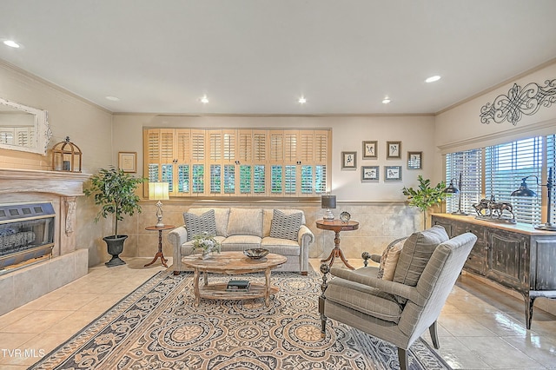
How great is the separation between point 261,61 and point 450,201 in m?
4.07

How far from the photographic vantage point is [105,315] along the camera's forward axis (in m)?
2.81

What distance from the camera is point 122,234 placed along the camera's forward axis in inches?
199

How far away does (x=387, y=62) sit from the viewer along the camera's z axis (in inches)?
117

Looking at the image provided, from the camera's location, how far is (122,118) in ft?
17.0

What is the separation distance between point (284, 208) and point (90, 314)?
3249mm

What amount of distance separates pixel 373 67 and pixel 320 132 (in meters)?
2.16

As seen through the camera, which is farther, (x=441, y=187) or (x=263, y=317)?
(x=441, y=187)

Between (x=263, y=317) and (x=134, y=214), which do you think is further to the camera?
(x=134, y=214)

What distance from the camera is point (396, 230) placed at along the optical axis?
5141mm

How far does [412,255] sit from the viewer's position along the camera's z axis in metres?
1.97

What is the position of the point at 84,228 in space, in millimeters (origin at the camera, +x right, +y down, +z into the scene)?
(-3212, 729, 4441)

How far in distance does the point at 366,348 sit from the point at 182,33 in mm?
3211

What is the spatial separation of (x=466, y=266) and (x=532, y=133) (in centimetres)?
182

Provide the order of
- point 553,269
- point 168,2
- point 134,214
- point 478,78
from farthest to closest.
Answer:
point 134,214 > point 478,78 > point 553,269 > point 168,2

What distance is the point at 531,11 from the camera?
2100mm

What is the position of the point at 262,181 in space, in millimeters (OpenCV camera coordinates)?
(-297, -76, 5227)

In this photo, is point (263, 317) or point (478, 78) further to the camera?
point (478, 78)

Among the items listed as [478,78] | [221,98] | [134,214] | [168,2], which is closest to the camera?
[168,2]

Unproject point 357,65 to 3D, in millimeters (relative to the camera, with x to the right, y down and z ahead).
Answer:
(910, -1368, 3061)

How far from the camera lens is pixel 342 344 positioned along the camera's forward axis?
92.0 inches

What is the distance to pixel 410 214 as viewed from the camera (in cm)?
515

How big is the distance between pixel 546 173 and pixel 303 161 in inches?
133
